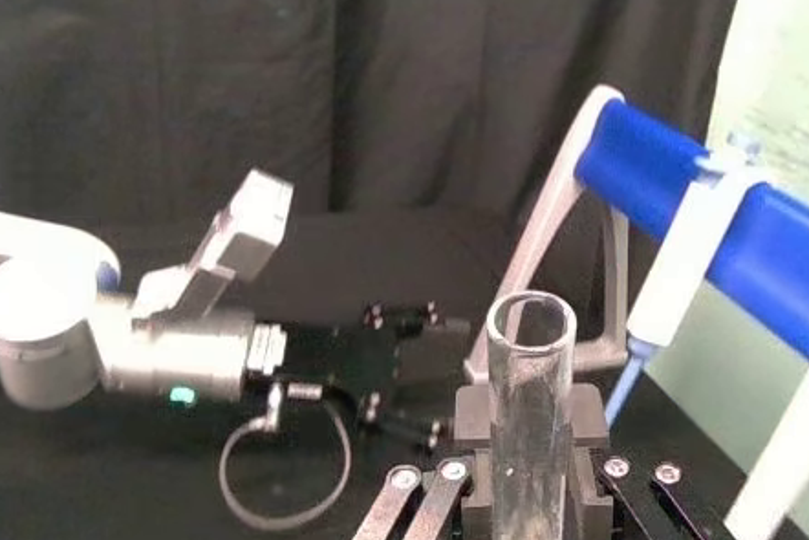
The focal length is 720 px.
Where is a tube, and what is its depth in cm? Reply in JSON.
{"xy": [529, 324], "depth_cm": 16.2}
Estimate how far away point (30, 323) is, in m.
0.398
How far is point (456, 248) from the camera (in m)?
0.876
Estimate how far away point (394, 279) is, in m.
0.792
